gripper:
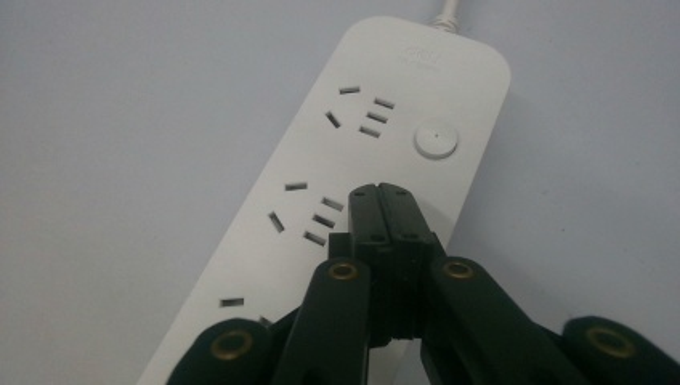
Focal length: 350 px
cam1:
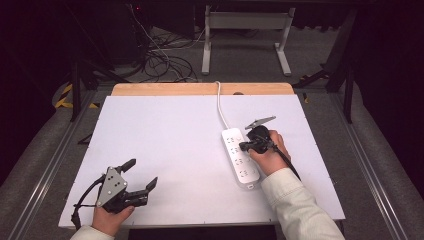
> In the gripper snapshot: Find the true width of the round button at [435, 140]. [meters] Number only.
0.015
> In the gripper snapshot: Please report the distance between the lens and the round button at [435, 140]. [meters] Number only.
0.118
